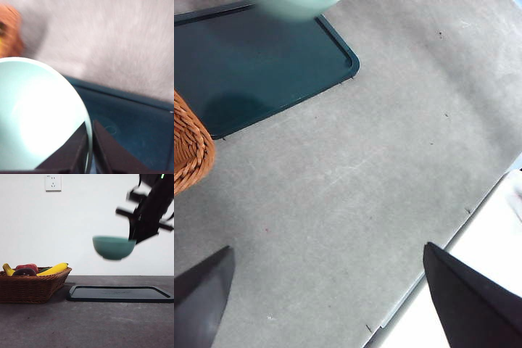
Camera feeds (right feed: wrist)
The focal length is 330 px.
Is the dark flat tray at pixel <237, 66> beyond where the jaws end up after a 6.8 in advance along their pointing direction?
[A] Yes [B] No
[A]
How far across, left or right, is the dark flat tray at pixel <237, 66> from the jaws?
[A] 4.5 in right [B] 4.5 in left
[B]
Vertically, in the tool's frame, how far is it from the tool tip's line to the dark flat tray at pixel <237, 66>?
[A] 2.1 in down [B] 2.1 in up
[B]
